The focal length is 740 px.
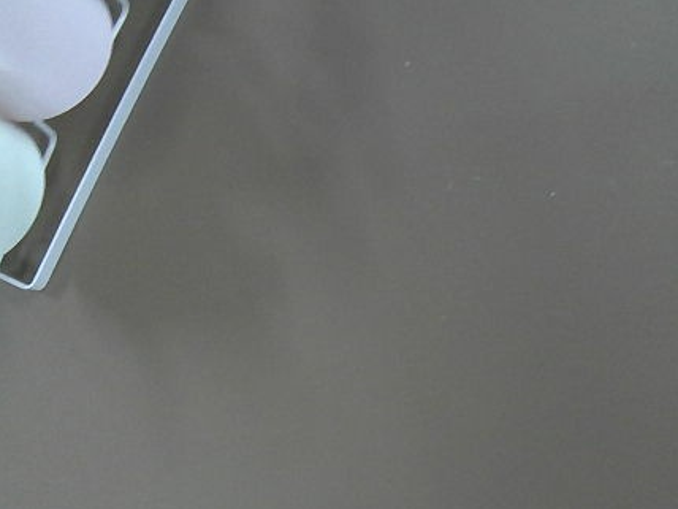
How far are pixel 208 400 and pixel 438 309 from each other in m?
0.135

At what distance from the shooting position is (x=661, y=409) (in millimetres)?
388

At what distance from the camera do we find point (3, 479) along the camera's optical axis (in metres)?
0.401

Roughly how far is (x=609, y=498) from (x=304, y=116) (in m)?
0.264

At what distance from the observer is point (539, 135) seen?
1.345 feet

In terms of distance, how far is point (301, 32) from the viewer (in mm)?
424

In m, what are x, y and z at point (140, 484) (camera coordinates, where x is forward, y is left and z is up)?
(0.397, 0.109, -0.126)

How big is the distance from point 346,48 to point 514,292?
0.542ft

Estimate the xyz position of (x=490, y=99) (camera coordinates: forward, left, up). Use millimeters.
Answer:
(414, -83, 86)

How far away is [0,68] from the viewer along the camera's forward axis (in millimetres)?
310

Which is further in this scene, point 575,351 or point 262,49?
point 262,49

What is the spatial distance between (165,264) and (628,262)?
25.3cm

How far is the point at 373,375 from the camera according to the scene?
15.67 inches

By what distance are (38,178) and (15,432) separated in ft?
0.519

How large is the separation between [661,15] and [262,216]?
246mm

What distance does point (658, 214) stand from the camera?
0.401 metres

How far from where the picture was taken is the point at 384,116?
41.6 cm

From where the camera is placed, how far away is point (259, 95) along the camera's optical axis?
0.421 meters

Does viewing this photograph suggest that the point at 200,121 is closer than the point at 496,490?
No

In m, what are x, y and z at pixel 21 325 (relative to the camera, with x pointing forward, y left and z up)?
(0.412, 0.179, -0.040)

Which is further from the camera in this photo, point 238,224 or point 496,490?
point 238,224
